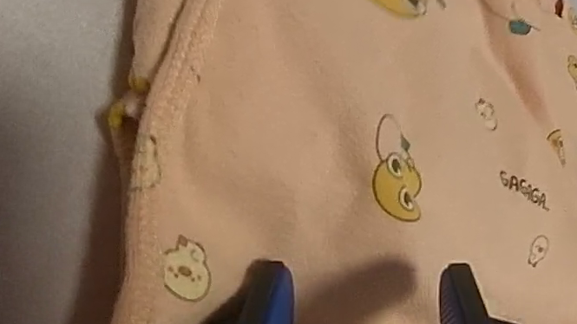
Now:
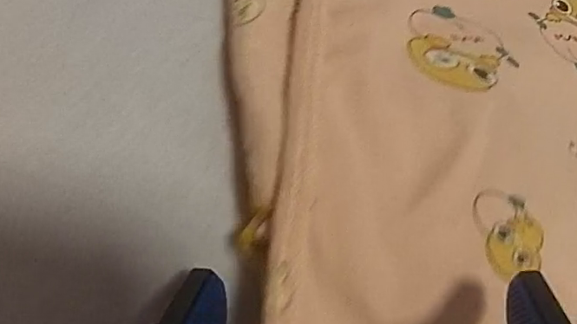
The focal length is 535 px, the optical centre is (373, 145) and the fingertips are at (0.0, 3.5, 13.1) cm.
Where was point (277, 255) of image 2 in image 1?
[146, 130]
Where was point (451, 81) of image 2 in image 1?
out of view
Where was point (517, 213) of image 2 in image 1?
[403, 153]
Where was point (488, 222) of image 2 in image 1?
[384, 150]
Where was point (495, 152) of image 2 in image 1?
[403, 84]
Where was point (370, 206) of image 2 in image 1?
[254, 104]
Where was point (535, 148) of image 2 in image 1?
[444, 93]
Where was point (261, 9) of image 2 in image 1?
out of view
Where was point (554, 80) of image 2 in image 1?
[480, 31]
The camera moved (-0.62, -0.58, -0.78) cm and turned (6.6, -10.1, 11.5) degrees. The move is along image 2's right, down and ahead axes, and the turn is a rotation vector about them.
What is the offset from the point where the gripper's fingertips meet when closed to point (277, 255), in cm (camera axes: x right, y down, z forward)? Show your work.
Same point in image 1: (146, 130)
Lens distortion: too large to triangulate
Depth ≈ 11.2 cm
Right of the camera = (x - centre x) × depth / focal length = (277 - 373) × 11.2 / 535 = -2.0 cm
Down from the camera = (y - centre y) × depth / focal length = (255 - 145) × 11.2 / 535 = 2.3 cm
From the fingertips = (right, down, depth) - fingertips = (-2.0, 2.3, 11.2) - (0.0, 3.5, 13.1) = (-2.0, -1.2, -1.9) cm
Would closing now pinch that exact spot? maybe
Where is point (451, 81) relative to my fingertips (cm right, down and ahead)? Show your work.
Same point in image 1: out of view, so can't triangulate
Depth ≈ 16.4 cm
Right of the camera = (x - centre x) × depth / focal length = (451 - 373) × 16.4 / 535 = 2.4 cm
Down from the camera = (y - centre y) × depth / focal length = (81 - 145) × 16.4 / 535 = -2.0 cm
From the fingertips = (right, down, depth) - fingertips = (2.4, -2.0, 16.4) - (0.0, 3.5, 13.1) = (2.4, -5.5, 3.3) cm
Would closing now pinch that exact spot? no
